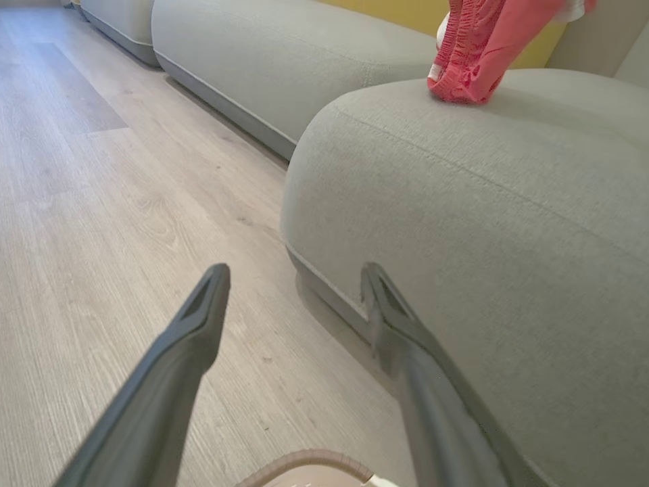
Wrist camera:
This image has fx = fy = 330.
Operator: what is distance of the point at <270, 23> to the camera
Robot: 81.8 cm.
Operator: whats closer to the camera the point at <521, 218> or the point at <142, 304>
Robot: The point at <521, 218>.
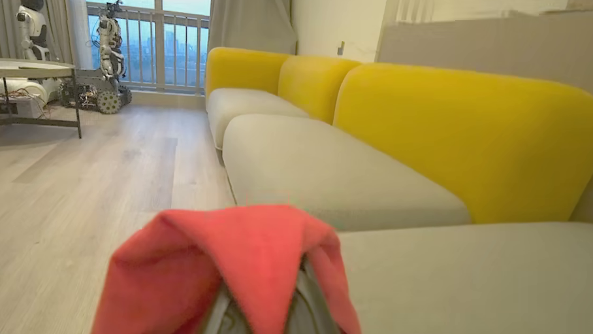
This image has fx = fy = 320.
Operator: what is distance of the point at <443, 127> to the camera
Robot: 108.6 cm.
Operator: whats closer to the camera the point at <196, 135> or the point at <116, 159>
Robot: The point at <116, 159>.
